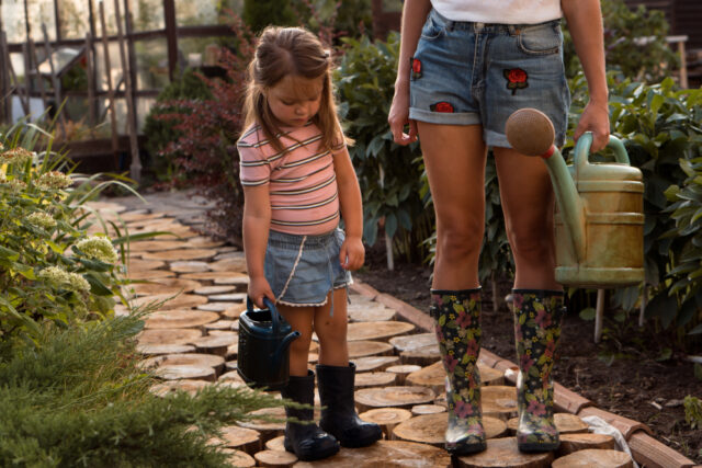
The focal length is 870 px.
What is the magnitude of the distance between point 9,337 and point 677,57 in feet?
28.0

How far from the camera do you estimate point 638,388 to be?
2.78 meters

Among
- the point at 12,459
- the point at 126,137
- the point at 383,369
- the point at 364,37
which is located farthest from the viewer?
the point at 126,137

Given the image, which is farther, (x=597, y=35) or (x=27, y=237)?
(x=27, y=237)

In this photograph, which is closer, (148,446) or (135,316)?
(148,446)

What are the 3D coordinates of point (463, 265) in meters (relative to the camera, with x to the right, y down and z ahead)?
(0.28, 0.08, 2.19)

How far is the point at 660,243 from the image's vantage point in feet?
9.34

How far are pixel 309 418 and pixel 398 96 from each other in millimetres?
849

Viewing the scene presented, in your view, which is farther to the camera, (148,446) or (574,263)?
(574,263)

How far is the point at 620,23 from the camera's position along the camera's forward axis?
342 inches

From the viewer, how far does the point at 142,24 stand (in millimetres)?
10586

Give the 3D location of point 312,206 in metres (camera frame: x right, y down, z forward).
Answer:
(-0.10, -0.07, 2.19)

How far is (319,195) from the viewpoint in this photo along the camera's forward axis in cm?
221

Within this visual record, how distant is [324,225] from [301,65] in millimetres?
411

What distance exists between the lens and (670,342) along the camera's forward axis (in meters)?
3.12

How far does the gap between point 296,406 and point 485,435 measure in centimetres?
87

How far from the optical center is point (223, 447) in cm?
175

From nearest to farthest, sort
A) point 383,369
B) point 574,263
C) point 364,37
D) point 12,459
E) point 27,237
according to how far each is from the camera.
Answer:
1. point 12,459
2. point 574,263
3. point 27,237
4. point 383,369
5. point 364,37

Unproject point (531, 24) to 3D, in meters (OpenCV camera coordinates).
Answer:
(0.41, -0.48, 2.00)

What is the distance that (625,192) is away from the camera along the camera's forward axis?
196cm

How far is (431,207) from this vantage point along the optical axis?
4445mm

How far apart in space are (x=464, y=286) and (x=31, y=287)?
1.21m

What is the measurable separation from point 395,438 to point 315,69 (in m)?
1.01
